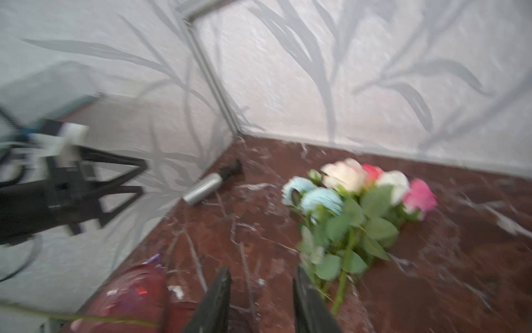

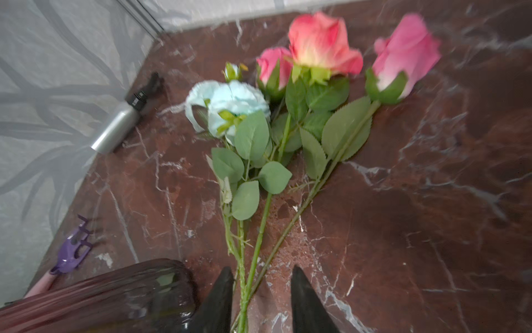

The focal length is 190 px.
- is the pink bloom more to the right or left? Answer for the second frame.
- Right
